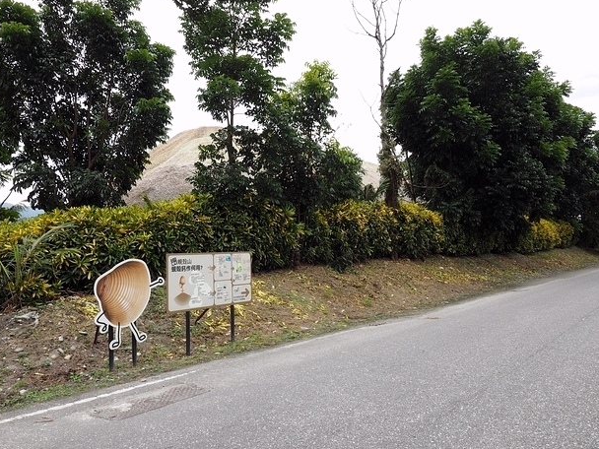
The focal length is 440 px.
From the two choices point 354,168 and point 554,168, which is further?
point 554,168

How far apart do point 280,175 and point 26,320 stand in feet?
19.9

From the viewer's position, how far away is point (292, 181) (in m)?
10.7

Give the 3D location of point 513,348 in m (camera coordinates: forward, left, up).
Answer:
(5.68, -2.75, -1.58)

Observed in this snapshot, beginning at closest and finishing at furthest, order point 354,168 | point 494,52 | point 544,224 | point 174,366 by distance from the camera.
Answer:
point 174,366, point 354,168, point 494,52, point 544,224

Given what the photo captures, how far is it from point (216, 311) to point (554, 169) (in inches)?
600

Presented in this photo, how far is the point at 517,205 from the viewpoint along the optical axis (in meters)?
16.2

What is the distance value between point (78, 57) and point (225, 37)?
10.2 ft

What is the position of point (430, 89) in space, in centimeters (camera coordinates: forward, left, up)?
(1529, -451, 468)

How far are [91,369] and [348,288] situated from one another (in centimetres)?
676

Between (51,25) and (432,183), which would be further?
(432,183)

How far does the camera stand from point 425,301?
11450mm

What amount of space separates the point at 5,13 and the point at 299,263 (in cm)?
811

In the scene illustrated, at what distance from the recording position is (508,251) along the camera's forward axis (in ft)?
66.9

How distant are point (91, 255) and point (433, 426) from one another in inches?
235

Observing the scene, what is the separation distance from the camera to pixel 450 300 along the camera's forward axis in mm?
11692

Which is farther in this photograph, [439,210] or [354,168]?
[439,210]

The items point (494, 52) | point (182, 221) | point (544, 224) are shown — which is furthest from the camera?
point (544, 224)

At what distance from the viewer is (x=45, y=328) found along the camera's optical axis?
6.02 m

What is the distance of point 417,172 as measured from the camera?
706 inches

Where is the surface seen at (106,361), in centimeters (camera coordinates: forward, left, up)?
(569, 247, -176)

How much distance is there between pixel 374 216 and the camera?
13.3 m

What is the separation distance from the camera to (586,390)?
159 inches
